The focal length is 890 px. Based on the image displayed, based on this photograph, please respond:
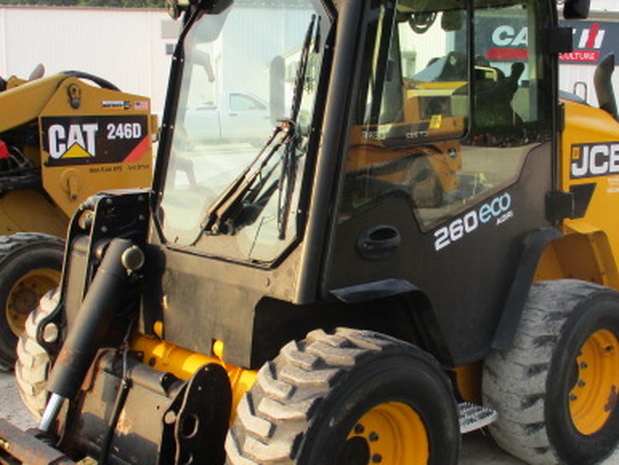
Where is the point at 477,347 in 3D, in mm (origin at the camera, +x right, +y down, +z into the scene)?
(713, 488, 3748)

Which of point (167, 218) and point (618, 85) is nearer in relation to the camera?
point (167, 218)

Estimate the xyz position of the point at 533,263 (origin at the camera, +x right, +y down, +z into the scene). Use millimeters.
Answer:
(986, 138, 3882)

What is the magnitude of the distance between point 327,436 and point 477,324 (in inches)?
46.7

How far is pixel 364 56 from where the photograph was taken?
3131 mm

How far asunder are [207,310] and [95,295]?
0.47m

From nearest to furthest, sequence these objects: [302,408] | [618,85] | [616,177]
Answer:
1. [302,408]
2. [616,177]
3. [618,85]

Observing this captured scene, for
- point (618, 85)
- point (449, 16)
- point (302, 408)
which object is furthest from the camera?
point (618, 85)

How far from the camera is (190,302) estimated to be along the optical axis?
11.3 ft

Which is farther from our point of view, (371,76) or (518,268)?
(518,268)

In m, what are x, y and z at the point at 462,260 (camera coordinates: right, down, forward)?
(0.63, 0.12, 3.64)

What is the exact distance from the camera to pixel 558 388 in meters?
3.75

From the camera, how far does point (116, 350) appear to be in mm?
3659

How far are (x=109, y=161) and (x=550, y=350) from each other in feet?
12.8

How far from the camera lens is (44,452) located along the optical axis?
10.2 feet

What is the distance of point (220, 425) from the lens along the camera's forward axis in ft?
10.4

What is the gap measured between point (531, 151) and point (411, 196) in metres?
0.84

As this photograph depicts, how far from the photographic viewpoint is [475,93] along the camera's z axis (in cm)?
366

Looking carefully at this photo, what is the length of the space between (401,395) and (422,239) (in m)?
0.70

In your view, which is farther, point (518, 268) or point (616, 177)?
point (616, 177)

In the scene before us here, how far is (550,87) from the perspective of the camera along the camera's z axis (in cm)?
399

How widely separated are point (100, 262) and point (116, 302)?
0.73 feet

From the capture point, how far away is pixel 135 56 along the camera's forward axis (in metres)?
27.6
